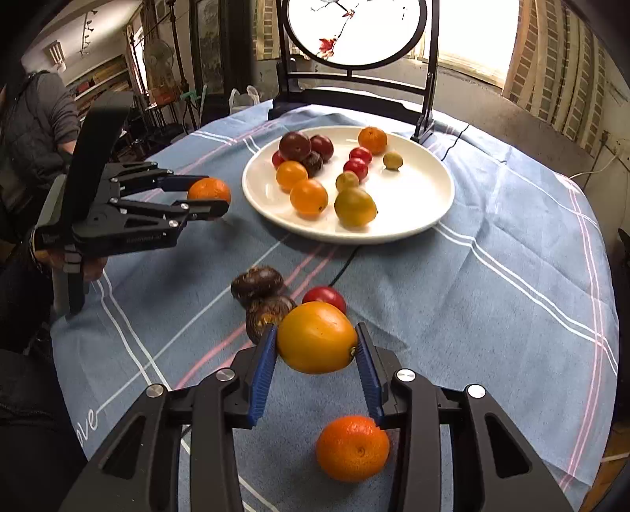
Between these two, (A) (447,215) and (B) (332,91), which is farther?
(B) (332,91)

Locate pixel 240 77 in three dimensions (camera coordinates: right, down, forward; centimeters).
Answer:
(-50.4, -126.3, 118.1)

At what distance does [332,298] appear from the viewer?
172 millimetres

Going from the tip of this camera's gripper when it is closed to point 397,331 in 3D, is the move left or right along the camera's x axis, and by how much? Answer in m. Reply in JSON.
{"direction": "right", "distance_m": 0.057}

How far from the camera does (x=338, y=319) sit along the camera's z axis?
109 mm

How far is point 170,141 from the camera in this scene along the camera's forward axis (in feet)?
6.940

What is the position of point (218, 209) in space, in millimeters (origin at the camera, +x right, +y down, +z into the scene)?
(-90, -54, 206)

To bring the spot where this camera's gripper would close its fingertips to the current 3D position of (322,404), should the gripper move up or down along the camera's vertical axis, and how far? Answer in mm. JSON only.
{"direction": "down", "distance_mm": 56}

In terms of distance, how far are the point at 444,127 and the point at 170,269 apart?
593 millimetres

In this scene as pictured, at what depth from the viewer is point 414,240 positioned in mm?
233

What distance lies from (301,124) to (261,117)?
0.154 meters

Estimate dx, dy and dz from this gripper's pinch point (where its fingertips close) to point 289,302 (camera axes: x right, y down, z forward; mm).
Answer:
(-21, -12, 45)

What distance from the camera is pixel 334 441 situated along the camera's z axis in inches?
4.31

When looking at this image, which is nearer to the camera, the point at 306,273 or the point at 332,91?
the point at 306,273

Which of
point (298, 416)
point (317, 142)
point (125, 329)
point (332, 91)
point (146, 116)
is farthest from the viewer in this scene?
point (146, 116)

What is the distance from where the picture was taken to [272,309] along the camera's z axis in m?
0.169

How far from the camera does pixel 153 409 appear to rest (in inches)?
2.08

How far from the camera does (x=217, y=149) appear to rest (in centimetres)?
39.3

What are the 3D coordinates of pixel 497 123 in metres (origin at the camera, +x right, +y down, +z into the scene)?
(0.767, -0.615, 0.673)

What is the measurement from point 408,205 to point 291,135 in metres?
0.161

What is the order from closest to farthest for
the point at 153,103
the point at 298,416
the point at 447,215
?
1. the point at 298,416
2. the point at 447,215
3. the point at 153,103

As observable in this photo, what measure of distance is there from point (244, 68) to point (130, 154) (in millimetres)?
2624

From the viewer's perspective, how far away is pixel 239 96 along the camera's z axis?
1068 millimetres

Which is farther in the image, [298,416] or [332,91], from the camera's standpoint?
[332,91]

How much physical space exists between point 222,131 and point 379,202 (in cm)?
40.3

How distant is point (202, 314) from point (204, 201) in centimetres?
9.7

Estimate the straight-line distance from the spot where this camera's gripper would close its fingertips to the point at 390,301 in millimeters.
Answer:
77
